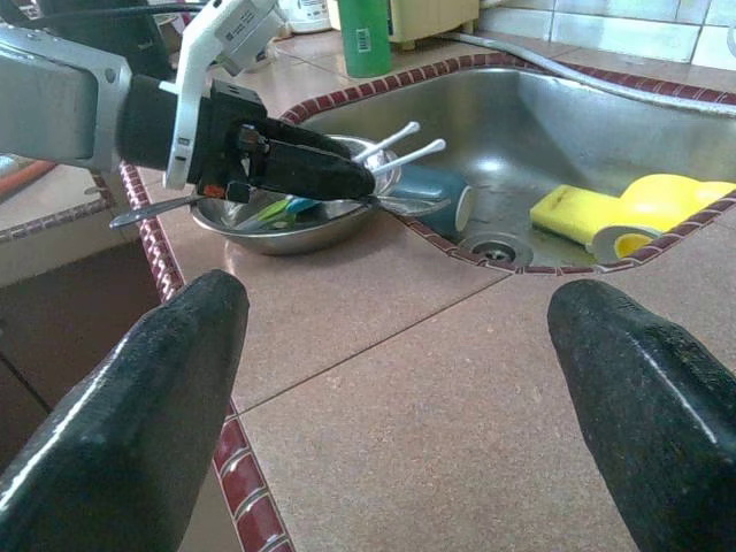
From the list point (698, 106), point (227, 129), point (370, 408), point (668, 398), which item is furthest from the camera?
point (698, 106)

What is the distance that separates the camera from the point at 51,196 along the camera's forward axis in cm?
69.5

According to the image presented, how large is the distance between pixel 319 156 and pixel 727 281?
22.6 centimetres

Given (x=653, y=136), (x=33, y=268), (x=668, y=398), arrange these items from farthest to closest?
(x=33, y=268) > (x=653, y=136) > (x=668, y=398)

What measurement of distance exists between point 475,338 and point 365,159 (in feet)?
0.484

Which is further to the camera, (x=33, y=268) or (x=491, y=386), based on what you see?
(x=33, y=268)

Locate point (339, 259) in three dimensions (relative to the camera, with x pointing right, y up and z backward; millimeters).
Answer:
(-19, 6, -290)

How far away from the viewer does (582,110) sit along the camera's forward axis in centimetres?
52.9

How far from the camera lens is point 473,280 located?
10.16 inches

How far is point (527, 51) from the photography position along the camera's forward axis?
590mm

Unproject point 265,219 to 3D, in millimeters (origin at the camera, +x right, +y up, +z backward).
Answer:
(-72, 34, -317)

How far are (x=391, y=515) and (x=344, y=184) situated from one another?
18.4 cm

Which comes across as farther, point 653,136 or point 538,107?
point 538,107

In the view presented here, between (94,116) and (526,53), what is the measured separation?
1.747 feet

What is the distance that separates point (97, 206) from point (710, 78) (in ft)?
2.517

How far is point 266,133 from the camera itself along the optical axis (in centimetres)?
26.9

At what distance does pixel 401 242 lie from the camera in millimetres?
297

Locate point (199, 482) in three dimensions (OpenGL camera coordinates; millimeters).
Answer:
(-28, -35, -75)

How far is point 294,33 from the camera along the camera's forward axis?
0.886 meters

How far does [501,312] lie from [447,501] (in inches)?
4.01

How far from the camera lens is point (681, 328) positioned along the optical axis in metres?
0.071

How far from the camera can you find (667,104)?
0.438m

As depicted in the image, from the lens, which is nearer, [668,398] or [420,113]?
[668,398]
